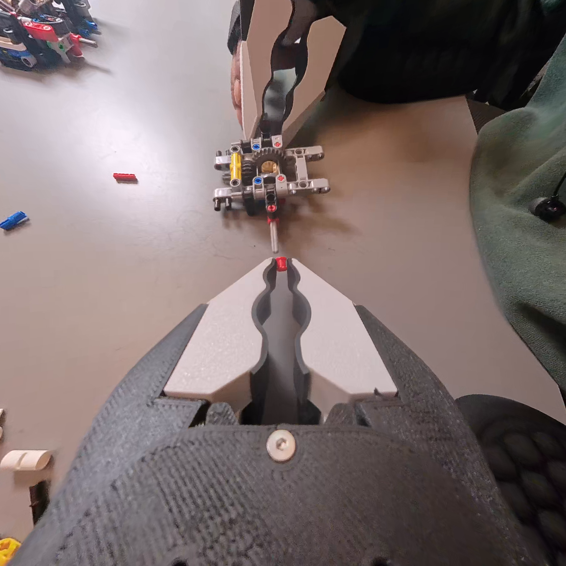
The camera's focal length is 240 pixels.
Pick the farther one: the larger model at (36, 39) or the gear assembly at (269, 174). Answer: The larger model
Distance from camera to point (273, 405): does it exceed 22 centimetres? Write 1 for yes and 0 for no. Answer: 0
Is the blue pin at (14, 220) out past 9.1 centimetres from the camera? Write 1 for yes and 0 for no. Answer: 1
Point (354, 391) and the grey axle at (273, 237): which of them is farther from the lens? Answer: The grey axle at (273, 237)
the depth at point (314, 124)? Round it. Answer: 23 centimetres
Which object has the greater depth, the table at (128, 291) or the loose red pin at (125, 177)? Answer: The loose red pin
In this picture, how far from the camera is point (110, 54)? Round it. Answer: 24 centimetres
